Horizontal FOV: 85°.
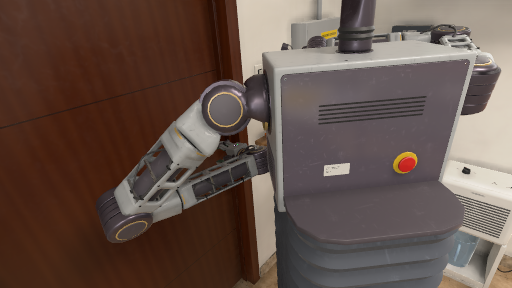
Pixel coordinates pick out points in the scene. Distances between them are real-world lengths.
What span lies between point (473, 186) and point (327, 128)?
1283 mm

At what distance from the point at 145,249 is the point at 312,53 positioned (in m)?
0.958

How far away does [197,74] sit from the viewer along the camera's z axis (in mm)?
1062

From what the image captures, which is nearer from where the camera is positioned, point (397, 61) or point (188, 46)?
point (397, 61)

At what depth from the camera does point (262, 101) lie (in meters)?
0.527

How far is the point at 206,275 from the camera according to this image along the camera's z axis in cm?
140.8

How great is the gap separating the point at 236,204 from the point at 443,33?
42.35 inches

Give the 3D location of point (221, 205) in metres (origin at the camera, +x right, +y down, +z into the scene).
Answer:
(-0.169, 0.301, 1.363)

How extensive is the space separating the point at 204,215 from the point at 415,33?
3.574 ft

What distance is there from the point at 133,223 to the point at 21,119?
15.71 inches

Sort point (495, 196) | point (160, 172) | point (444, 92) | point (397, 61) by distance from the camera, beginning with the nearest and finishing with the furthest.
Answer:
1. point (397, 61)
2. point (444, 92)
3. point (160, 172)
4. point (495, 196)

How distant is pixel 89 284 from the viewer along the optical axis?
937mm

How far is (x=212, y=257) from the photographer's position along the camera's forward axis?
4.624ft

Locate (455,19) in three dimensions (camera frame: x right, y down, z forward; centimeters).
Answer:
(97.8, -61.0, 136.5)

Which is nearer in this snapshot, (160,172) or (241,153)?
(160,172)

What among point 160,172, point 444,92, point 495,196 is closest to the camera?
point 444,92

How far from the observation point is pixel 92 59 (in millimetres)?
778

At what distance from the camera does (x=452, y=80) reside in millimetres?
473

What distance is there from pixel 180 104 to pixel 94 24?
14.42 inches

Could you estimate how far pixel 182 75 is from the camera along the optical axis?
1.013m

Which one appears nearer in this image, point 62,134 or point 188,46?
point 62,134

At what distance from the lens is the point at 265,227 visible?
5.192 feet

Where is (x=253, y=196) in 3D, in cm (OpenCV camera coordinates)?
(-1.3, 26.6, 141.3)
